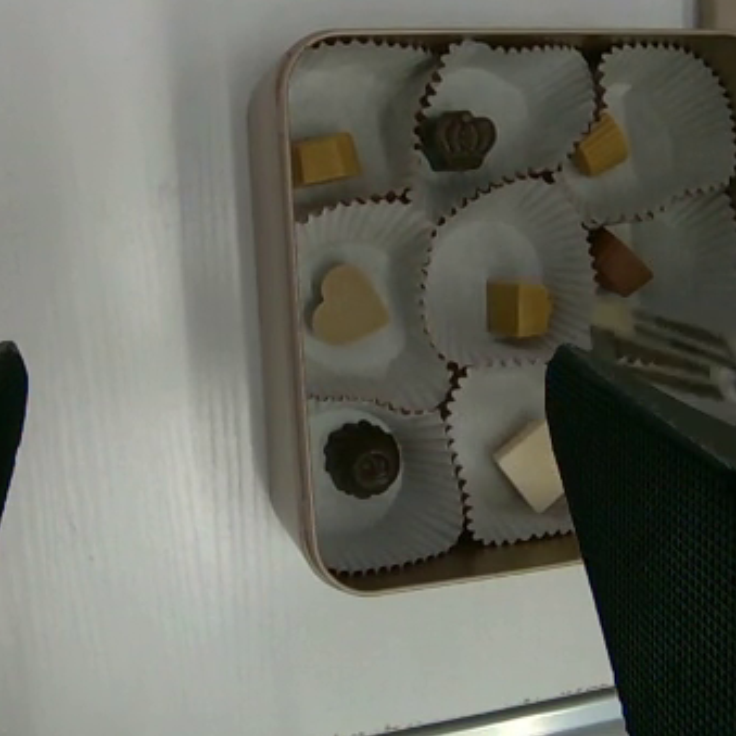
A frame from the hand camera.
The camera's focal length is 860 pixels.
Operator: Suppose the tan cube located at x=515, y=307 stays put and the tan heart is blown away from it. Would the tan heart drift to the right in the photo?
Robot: No
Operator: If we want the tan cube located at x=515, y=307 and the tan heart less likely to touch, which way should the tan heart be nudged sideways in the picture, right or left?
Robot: Left
